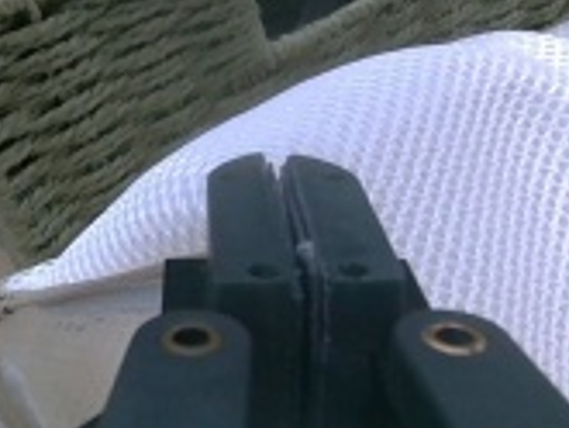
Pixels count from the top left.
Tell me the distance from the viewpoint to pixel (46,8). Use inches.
7.1 in

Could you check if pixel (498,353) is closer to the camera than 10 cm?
yes

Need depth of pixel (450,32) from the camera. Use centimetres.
27.9 cm

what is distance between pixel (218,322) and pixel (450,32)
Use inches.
9.0 in

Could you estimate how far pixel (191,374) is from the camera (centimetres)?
6.7 cm

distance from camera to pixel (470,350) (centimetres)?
7.4 cm

